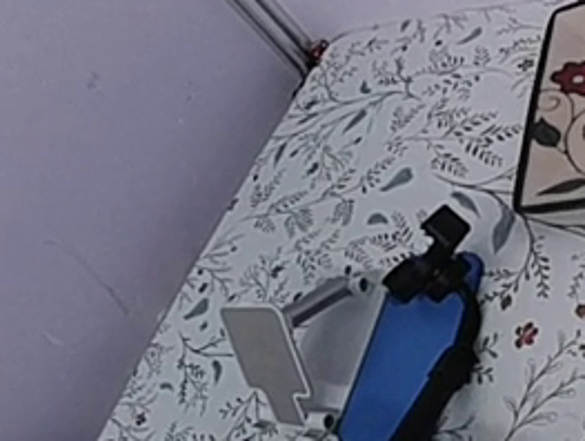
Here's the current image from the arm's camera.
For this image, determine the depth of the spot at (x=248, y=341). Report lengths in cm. ~50 cm
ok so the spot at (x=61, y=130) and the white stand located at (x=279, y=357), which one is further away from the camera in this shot the spot at (x=61, y=130)
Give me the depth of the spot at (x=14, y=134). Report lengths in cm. ~71 cm
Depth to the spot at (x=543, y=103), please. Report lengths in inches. ~21 in
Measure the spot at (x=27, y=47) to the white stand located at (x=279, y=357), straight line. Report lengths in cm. ~43 cm
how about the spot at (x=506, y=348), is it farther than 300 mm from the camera yes
